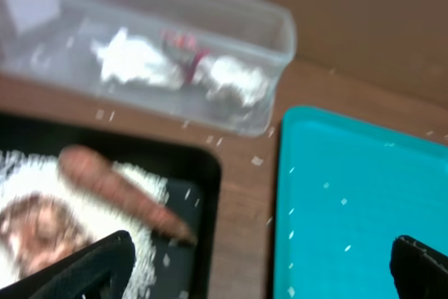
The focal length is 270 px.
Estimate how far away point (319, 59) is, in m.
0.562
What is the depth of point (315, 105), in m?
0.439
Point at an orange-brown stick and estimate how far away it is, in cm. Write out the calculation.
Position in the image: (85, 166)
Edges: (60, 154), (188, 226)
Apparent span = √((188 - 60)² + (226 - 154)²) = 147 px
Actual span ≈ 11.4 cm
Distance from the camera = focal length × actual span / apparent span = 270 × 11.4 / 147 = 20.9 cm
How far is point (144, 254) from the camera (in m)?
0.194
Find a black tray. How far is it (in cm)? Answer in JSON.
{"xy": [178, 162], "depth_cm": 23.7}
